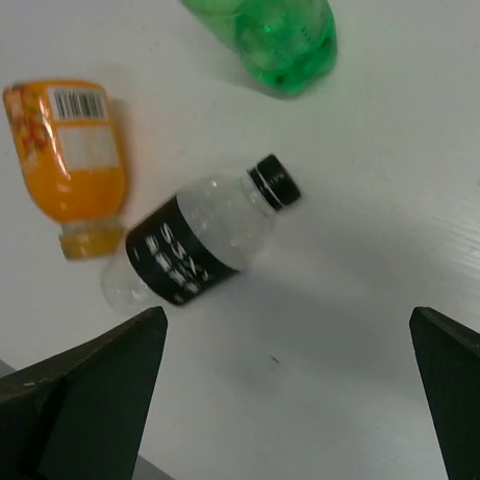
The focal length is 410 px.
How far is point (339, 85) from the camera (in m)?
0.263
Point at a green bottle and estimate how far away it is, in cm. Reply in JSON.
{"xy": [283, 39], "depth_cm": 21.8}
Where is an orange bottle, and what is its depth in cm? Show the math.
Position in the image: (66, 143)
Edge pixels: (51, 80), (95, 256)
Size in pixels = sqrt((95 - 51)^2 + (256 - 80)^2) = 181 px
Real size: about 11.6 cm
Distance = focal length * real size / size in pixels = 410 * 11.6 / 181 = 26.3 cm
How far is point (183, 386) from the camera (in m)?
0.296
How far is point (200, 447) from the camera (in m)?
0.291
